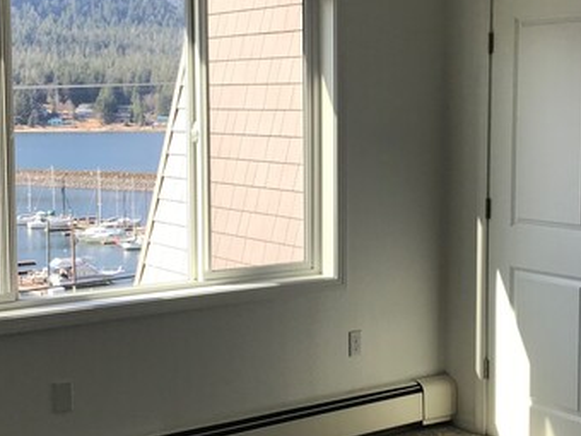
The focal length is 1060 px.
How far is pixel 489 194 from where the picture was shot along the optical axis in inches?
192

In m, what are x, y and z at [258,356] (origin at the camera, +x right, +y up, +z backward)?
(-0.13, -0.60, -4.62)

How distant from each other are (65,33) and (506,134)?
1957 mm

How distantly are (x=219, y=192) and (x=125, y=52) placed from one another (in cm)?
72

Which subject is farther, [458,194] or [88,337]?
[458,194]

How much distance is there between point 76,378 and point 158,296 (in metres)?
0.46

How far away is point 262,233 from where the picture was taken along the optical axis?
15.6 feet

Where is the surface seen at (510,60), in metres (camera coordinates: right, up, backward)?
(0.98, 0.70, -4.71)

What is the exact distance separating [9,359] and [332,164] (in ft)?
5.40

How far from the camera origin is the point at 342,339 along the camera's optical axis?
16.0 feet

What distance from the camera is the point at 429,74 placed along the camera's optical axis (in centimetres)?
503

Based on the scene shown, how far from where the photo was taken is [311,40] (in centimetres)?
480

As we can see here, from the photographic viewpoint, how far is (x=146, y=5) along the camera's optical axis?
172 inches

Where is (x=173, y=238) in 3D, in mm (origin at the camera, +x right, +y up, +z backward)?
(-492, -87, -4539)

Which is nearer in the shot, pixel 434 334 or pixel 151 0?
pixel 151 0

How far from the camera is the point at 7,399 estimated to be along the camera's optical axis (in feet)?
13.1

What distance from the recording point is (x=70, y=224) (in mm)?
4267

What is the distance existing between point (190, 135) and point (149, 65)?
34 cm

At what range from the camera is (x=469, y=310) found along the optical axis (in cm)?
505

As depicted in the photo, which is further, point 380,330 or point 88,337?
point 380,330

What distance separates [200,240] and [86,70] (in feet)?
2.77
